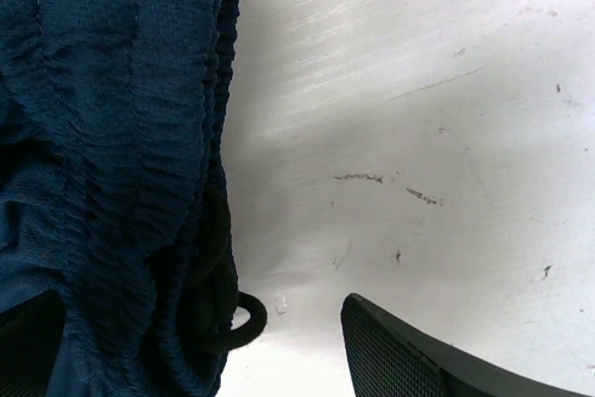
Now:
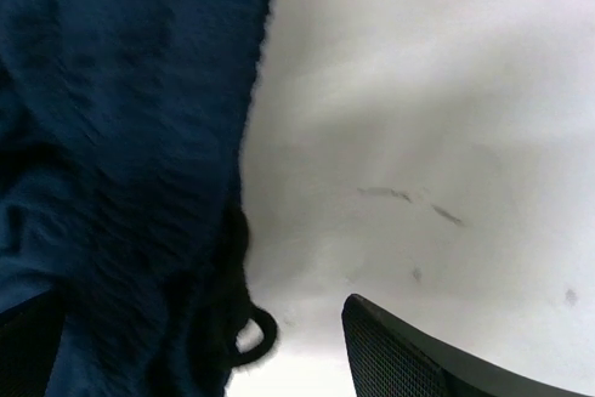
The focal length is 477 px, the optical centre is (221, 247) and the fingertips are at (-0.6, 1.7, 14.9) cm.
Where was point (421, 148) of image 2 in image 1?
[392, 135]
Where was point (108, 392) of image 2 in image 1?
[107, 380]
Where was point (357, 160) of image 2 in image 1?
[332, 150]
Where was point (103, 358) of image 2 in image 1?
[101, 345]
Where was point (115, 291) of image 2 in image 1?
[107, 276]
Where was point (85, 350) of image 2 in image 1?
[84, 341]
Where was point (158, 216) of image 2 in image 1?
[142, 198]
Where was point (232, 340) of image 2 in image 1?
[221, 322]
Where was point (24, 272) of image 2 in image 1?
[23, 269]
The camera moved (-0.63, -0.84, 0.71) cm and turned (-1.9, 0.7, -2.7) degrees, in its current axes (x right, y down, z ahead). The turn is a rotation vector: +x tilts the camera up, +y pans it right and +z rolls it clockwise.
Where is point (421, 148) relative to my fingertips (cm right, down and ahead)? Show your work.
In image 1: (392, 135)
Lens distortion: small
Without the rotation = (392, 135) rotated by (1.9, -0.7, 2.7) degrees = (392, 127)
Parallax in x = 392 - 421 = -29 px
Pixels from centre = 392 - 221 = 171 px
Depth = (focal length * move right - pixels from centre * move ahead) / parallax = (477 * (-0.63) - 171 * 0.71) / (-29) = (-300.51 - 121.41) / (-29) = -421.92 / (-29) = 14.5 cm
Right of the camera = (x - centre x) * depth / focal length = (421 - 221) * 14.5 / 477 = 6.1 cm
Down from the camera = (y - centre y) * depth / focal length = (148 - 247) * 14.5 / 477 = -3.0 cm
From the fingertips = (right, down, depth) - fingertips = (6.1, -3.0, 14.5) - (-0.6, 1.7, 14.9) = (6.7, -4.7, -0.4) cm
Is that point where the fingertips would close? no
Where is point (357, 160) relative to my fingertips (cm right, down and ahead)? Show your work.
In image 1: (332, 150)
Lens distortion: small
Without the rotation = (332, 150) rotated by (1.9, -0.7, 2.7) degrees = (331, 139)
Parallax in x = 331 - 357 = -26 px
Pixels from centre = 331 - 221 = 110 px
Depth = (focal length * move right - pixels from centre * move ahead) / parallax = (477 * (-0.63) - 110 * 0.71) / (-26) = (-300.51 - 78.1) / (-26) = -378.61 / (-26) = 14.6 cm
Right of the camera = (x - centre x) * depth / focal length = (357 - 221) * 14.6 / 477 = 4.2 cm
Down from the camera = (y - centre y) * depth / focal length = (160 - 247) * 14.6 / 477 = -2.7 cm
From the fingertips = (right, down, depth) - fingertips = (4.2, -2.7, 14.6) - (-0.6, 1.7, 14.9) = (4.8, -4.4, -0.3) cm
Is that point where the fingertips would close? no
